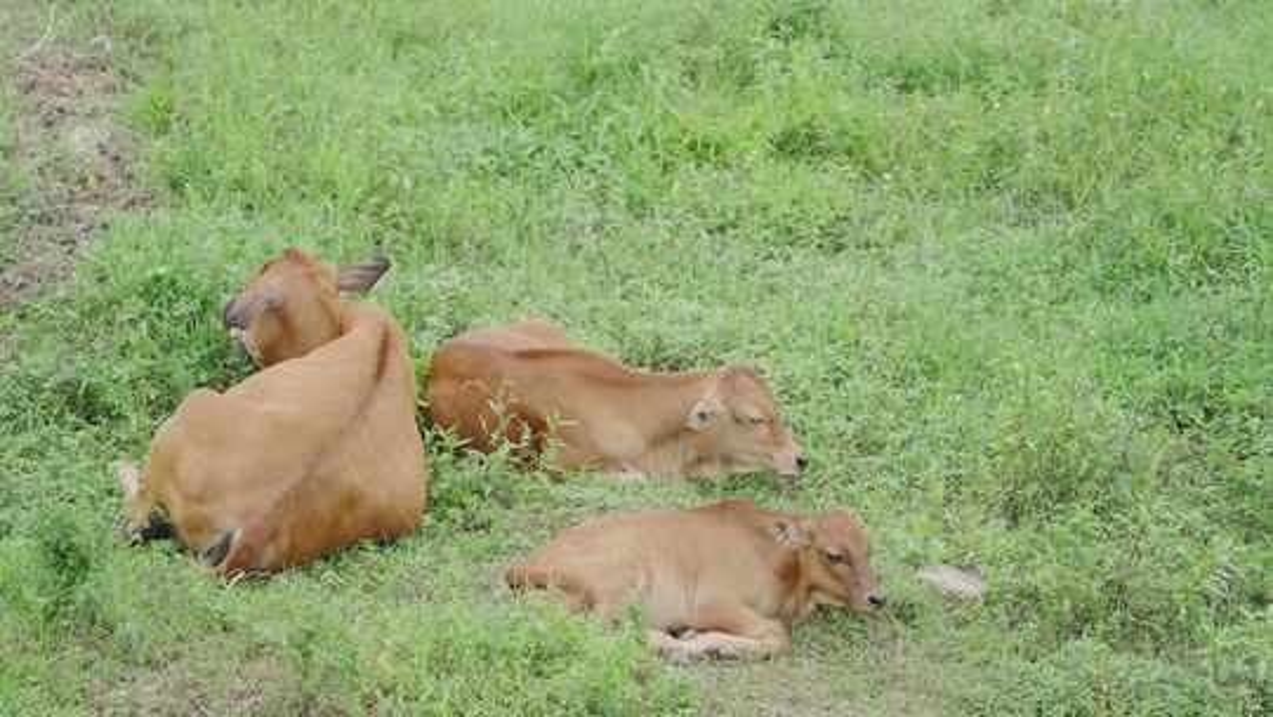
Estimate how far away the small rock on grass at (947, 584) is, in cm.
1782.8
